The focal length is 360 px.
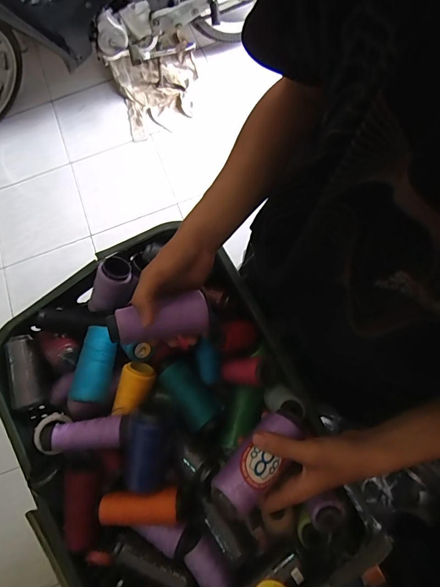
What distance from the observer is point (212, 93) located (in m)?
1.73

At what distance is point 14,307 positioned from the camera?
1.49 meters

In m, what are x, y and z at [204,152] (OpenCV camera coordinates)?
(-0.071, -0.653, 1.669)

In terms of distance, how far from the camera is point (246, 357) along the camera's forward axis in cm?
55.9

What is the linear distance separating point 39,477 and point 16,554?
1.08 m

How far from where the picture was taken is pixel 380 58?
209 millimetres

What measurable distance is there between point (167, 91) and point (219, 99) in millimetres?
247

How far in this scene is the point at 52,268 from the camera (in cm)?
150.8

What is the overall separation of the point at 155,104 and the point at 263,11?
1.60 m

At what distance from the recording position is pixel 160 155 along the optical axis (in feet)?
5.44

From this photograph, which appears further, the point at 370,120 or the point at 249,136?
the point at 249,136

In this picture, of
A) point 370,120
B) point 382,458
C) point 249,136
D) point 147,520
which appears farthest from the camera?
point 147,520

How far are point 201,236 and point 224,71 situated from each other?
65.24 inches

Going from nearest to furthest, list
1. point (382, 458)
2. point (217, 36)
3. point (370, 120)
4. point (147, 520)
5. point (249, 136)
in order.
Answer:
point (370, 120), point (382, 458), point (249, 136), point (147, 520), point (217, 36)

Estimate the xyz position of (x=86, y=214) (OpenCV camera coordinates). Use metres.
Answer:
(-0.593, -0.350, 1.605)

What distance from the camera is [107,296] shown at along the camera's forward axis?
0.60m

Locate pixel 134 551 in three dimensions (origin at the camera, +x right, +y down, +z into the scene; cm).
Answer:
(-11.3, 34.4, 48.0)

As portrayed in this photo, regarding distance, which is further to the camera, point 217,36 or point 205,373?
point 217,36

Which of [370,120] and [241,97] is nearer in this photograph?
[370,120]

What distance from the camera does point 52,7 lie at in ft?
4.17

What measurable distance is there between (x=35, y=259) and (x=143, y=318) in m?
1.33

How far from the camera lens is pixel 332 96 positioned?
0.857ft

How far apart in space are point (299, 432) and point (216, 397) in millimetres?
172
